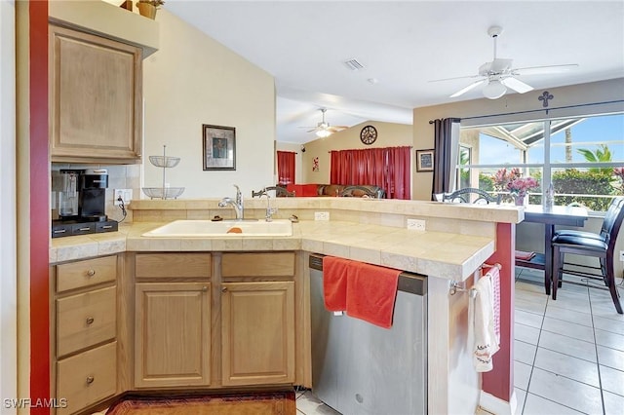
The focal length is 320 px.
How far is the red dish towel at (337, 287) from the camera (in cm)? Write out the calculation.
Opposite edges: (336, 257), (332, 312)
Actual span ≈ 25.1 cm
Span in the image = √((336 - 332)² + (312 - 257)²) = 55 px
Distance from the camera = focal length × actual span / span in the image = 320 × 25.1 / 55 = 146.0 cm
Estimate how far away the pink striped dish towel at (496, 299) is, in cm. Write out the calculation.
Opposite edges: (497, 264), (497, 346)
Actual span ≈ 38.7 cm
Span in the image = 346 - 264 = 82 px
Distance from the camera = focal length × actual span / span in the image = 320 × 38.7 / 82 = 151.0 cm
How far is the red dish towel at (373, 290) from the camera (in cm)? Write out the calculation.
Opposite edges: (376, 265), (366, 322)
Actual span ≈ 24.0 cm
Span in the image = √((376 - 366)² + (322 - 265)²) = 58 px
Distance from the camera = focal length × actual span / span in the image = 320 × 24.0 / 58 = 132.4 cm
